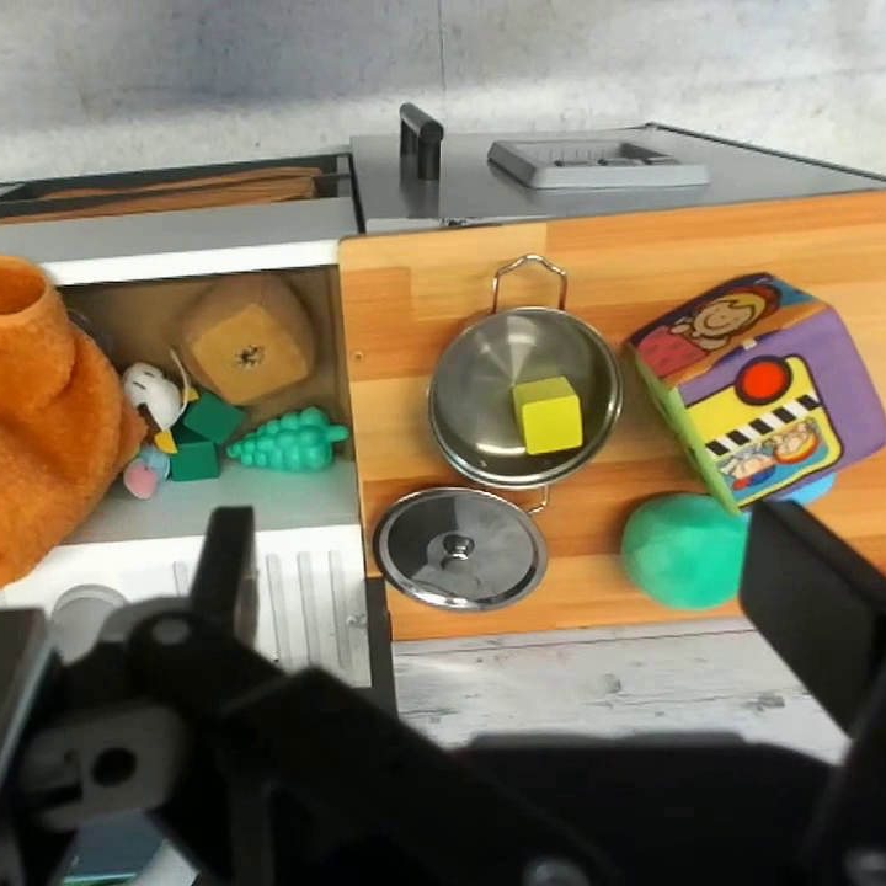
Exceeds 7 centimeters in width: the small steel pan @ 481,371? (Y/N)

Y

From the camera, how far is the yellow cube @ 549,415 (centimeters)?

around 46.8 centimeters

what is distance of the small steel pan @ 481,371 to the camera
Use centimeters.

around 48.3 centimeters

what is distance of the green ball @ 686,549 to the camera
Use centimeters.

around 46.7 centimeters

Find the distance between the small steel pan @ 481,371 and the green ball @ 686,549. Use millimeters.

around 141 millimeters

